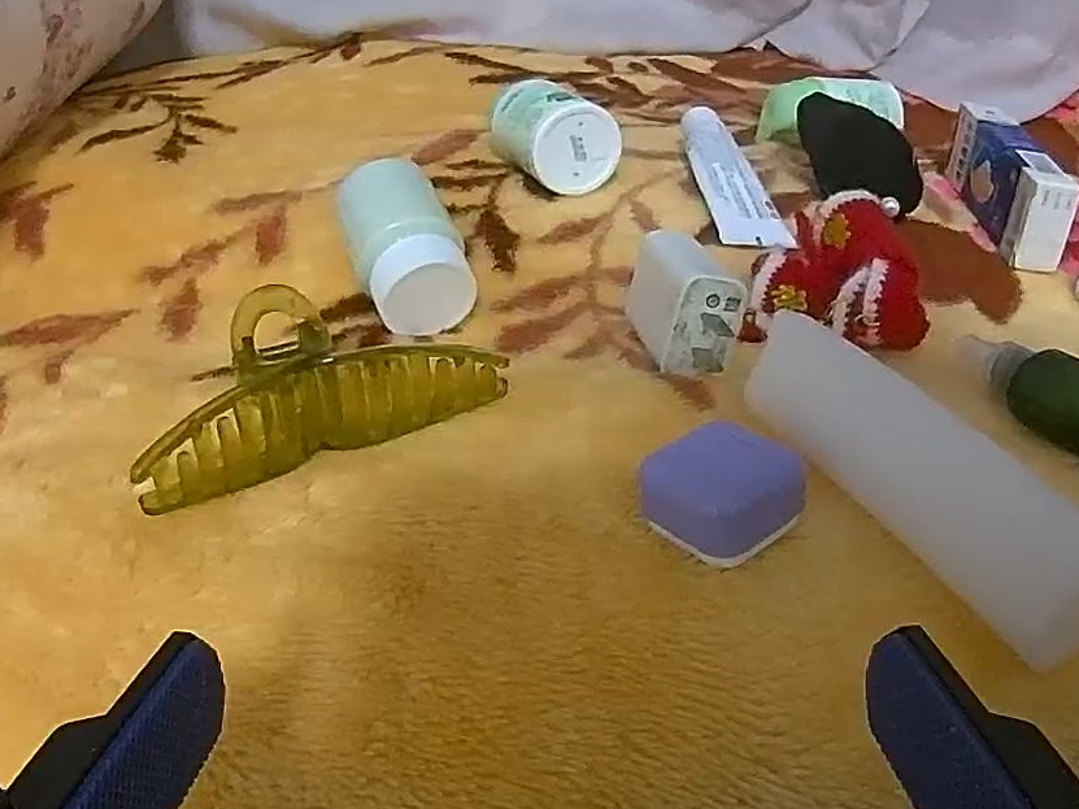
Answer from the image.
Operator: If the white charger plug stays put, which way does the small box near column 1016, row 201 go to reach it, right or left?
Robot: left
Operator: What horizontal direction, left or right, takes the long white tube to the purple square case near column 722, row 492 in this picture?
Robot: left
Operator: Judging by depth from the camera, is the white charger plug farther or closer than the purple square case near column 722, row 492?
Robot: farther
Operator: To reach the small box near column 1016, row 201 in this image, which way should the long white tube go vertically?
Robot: up
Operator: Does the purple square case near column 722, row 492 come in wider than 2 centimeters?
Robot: yes
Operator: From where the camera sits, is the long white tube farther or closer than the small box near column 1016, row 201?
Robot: closer
